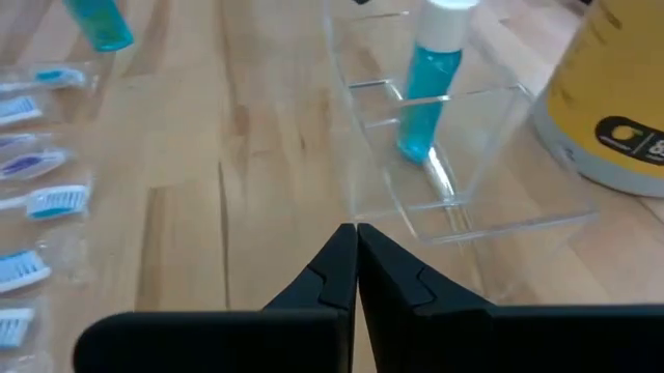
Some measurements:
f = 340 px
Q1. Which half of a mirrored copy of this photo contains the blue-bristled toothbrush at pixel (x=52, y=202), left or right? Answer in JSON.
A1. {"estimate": "right"}

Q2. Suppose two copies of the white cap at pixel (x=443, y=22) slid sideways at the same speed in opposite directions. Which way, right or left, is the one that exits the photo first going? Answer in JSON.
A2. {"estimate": "right"}

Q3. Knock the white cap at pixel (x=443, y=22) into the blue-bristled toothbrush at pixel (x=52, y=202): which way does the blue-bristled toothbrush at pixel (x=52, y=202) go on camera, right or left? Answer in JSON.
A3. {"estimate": "left"}

